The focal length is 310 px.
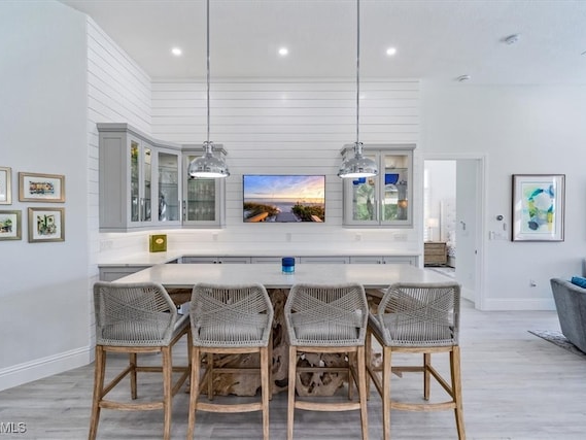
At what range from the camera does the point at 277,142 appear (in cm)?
458

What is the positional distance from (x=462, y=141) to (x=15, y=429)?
5975 millimetres

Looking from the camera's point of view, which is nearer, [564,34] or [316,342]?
[316,342]

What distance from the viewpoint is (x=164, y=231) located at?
181 inches

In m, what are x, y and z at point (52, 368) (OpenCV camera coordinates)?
(-2.28, 1.40, 2.88)

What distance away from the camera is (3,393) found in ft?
8.40

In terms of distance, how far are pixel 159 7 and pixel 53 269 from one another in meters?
2.73

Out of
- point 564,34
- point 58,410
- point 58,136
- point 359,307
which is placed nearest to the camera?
point 359,307

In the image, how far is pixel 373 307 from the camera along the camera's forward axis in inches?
101

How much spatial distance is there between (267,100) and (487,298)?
4547 mm

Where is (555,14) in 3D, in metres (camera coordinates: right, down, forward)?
(2.63, -2.06, 3.20)

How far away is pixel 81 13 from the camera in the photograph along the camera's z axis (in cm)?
306

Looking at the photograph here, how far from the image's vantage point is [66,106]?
2.98 meters

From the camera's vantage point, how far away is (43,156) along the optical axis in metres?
2.85

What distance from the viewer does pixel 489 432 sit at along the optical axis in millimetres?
2196

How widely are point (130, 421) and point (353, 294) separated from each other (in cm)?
187

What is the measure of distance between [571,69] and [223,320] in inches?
222

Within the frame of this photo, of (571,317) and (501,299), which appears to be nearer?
(571,317)

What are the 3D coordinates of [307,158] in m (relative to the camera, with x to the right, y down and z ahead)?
(0.21, -0.91, 4.59)

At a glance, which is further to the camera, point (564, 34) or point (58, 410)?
point (564, 34)

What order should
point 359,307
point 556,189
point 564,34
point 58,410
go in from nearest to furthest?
1. point 359,307
2. point 58,410
3. point 564,34
4. point 556,189

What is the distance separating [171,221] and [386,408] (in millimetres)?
3330

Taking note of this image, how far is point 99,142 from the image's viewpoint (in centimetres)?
329
